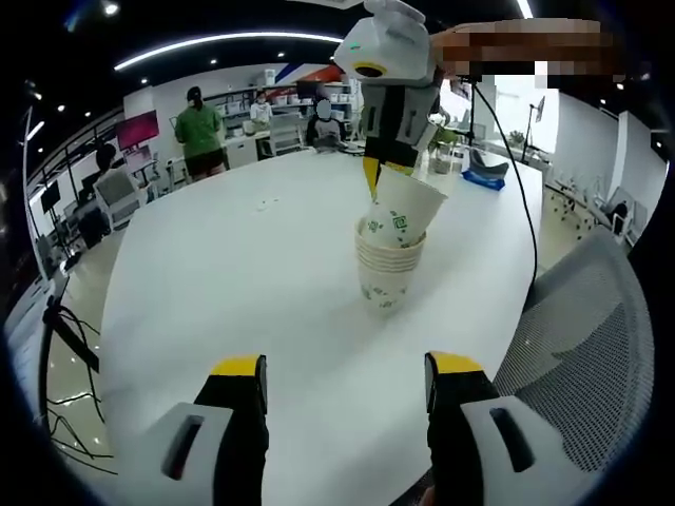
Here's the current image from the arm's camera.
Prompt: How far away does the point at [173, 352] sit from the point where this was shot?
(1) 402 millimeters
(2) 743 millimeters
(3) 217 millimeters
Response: 3

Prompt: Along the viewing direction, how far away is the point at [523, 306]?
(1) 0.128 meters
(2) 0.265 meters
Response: 2

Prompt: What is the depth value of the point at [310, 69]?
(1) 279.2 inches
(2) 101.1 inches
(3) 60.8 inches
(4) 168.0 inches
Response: 4

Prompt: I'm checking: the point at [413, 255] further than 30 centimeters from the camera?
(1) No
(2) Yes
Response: 1

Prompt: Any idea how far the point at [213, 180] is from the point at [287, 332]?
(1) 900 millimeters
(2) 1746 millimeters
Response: 1

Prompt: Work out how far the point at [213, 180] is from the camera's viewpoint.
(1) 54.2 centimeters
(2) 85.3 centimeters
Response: 2

